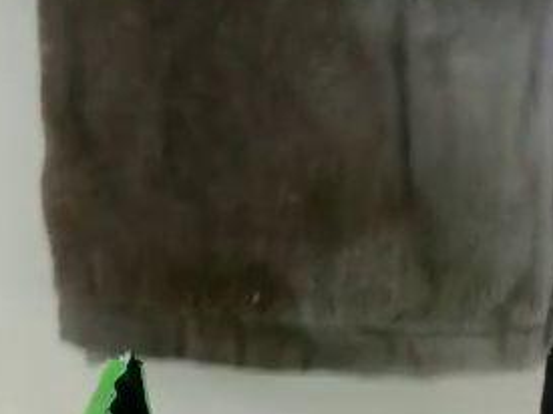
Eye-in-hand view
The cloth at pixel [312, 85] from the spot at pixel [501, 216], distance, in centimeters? 6.4 centimeters.
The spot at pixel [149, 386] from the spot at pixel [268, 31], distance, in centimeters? 12.2 centimeters.
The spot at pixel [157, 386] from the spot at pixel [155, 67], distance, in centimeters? 10.6 centimeters.
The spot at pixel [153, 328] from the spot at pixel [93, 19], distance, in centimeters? 9.3 centimeters.
